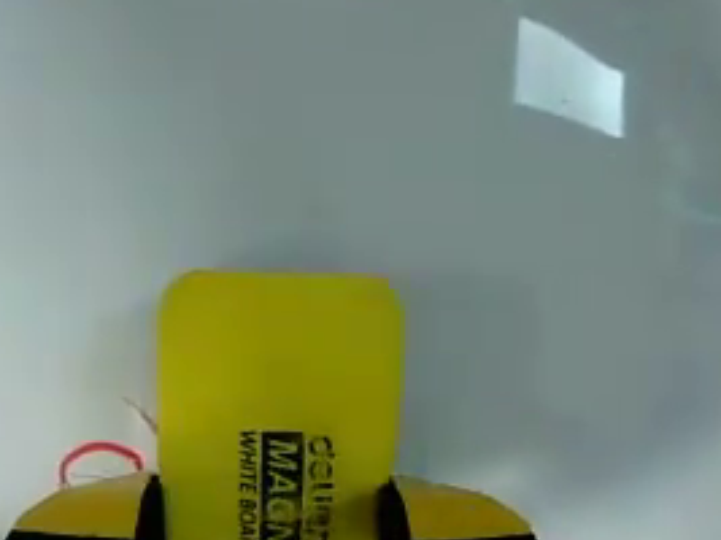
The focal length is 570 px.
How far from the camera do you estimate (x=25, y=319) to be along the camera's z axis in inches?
4.89

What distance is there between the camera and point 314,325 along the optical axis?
0.337ft

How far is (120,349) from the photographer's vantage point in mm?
130

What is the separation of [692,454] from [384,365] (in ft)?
0.466

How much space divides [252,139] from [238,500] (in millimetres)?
86

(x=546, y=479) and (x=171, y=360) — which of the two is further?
(x=546, y=479)

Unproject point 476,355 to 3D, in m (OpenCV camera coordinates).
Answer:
(0.032, 0.023, 0.151)

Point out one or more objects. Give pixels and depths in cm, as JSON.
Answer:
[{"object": "eraser", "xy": [282, 384], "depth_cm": 10.0}]

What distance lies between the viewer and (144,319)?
0.431ft

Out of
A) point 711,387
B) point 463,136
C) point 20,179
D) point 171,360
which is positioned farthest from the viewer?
point 711,387

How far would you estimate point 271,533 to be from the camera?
98mm

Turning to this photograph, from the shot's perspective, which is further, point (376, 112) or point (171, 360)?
point (376, 112)

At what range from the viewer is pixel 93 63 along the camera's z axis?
5.07 inches

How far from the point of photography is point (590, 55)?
0.163m

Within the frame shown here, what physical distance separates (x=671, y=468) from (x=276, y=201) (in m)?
0.159

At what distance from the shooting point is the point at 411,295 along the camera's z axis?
147 mm

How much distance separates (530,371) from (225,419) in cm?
9.2

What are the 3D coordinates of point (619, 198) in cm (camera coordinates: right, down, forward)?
(8.1, -2.1, 16.3)
